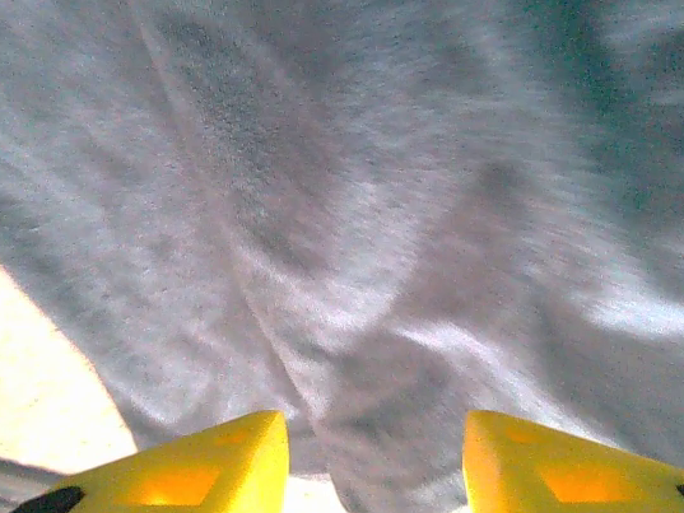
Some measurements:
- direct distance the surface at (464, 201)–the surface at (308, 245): 49 millimeters.
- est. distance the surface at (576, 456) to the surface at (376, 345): 98 millimeters.
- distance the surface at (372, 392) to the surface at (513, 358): 52 millimeters.
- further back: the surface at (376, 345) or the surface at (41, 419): The surface at (41, 419).
